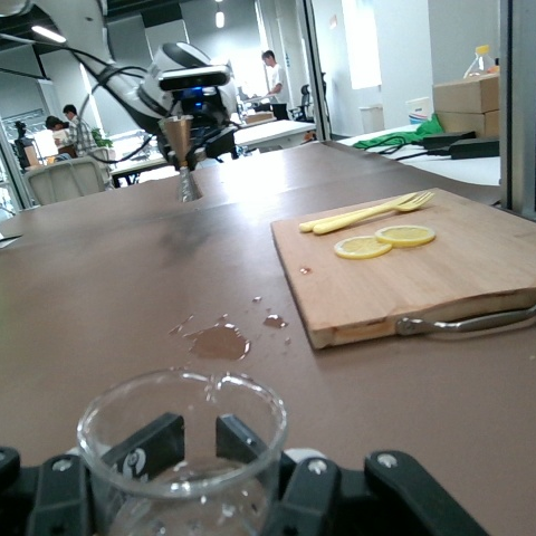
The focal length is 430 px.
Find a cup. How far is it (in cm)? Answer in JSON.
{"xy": [181, 446], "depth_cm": 14.1}
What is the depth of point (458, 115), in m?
1.032
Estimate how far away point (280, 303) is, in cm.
40.8
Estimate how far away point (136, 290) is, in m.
0.526
